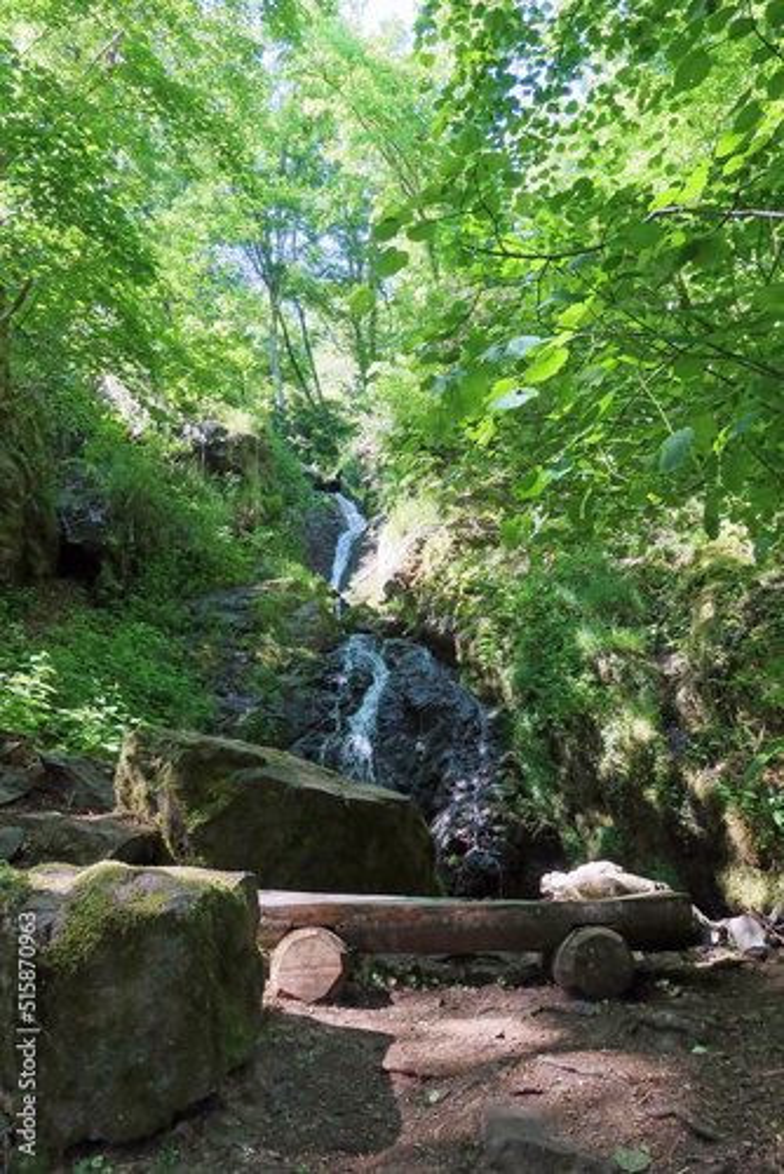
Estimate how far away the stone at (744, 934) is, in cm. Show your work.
Endpoints: (726, 935), (767, 935)
True size: about 27.0 cm
Apparent size = 767 - 726 = 41 px
Focal length: about 600 px
Distance from the camera = focal length * true size / apparent size = 600 * 27.0 / 41 = 395.1 cm
